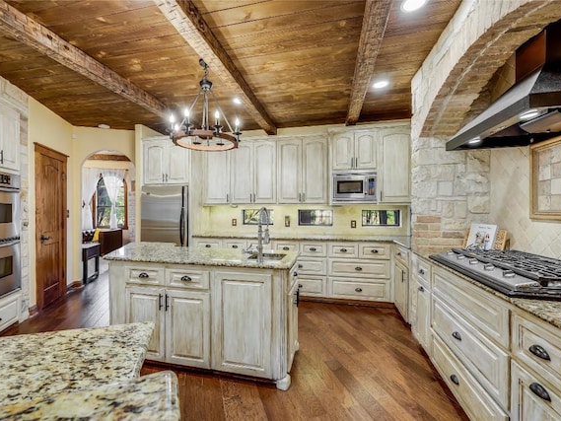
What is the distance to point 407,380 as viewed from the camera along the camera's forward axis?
2312 millimetres

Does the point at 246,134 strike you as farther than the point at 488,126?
Yes

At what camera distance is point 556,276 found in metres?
1.52

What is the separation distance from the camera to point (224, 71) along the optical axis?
2613 mm

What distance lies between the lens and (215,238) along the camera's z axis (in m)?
4.42

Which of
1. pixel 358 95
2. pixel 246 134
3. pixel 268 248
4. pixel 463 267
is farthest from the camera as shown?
pixel 246 134

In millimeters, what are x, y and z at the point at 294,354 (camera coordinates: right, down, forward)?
(122, 1311, 2616)

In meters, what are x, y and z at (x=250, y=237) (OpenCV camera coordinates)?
(-0.44, 0.39, 4.21)

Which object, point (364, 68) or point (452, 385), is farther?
point (364, 68)

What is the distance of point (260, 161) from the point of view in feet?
14.9

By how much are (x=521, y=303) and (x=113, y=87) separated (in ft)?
12.0

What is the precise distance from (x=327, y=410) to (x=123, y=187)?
26.6 ft

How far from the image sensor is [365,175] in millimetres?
4083

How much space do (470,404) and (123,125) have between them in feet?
17.9

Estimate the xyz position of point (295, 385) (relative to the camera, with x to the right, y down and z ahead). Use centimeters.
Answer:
(11, 136, 223)

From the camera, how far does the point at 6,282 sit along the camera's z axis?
301 centimetres

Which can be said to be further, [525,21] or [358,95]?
[358,95]

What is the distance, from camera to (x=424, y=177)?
9.63 feet

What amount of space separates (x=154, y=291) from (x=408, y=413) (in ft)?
6.78

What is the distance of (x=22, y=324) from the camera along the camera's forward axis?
10.9ft

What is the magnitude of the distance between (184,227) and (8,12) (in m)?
2.97

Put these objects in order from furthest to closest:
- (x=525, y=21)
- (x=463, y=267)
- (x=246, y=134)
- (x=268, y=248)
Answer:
(x=246, y=134), (x=268, y=248), (x=463, y=267), (x=525, y=21)

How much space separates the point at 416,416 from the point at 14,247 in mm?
4148
